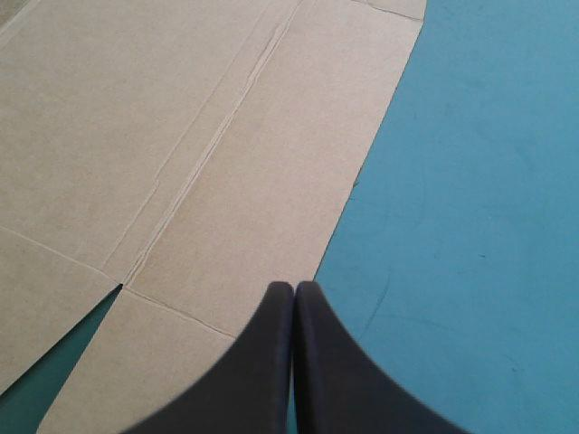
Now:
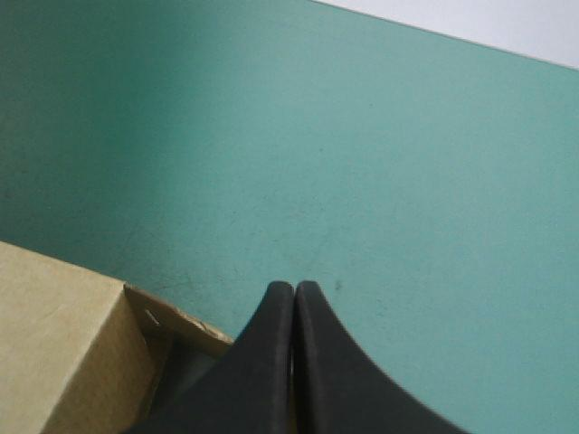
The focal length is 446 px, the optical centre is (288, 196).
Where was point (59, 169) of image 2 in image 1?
out of view
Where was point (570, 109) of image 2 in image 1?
out of view
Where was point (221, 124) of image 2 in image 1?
out of view
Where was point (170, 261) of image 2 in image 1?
out of view
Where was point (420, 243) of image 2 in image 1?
out of view
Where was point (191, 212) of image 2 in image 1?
out of view
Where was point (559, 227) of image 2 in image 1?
out of view
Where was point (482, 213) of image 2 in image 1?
out of view
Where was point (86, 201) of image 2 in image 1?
out of view
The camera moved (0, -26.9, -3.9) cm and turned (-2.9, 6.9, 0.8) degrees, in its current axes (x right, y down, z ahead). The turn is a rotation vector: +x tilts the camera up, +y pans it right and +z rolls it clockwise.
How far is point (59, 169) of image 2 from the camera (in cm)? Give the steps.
Same point in image 1: out of view, so can't triangulate
Depth by eye ~ 42.2 cm
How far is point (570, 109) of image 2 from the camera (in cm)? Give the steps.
Same point in image 1: out of view, so can't triangulate
Depth by eye ~ 53.7 cm
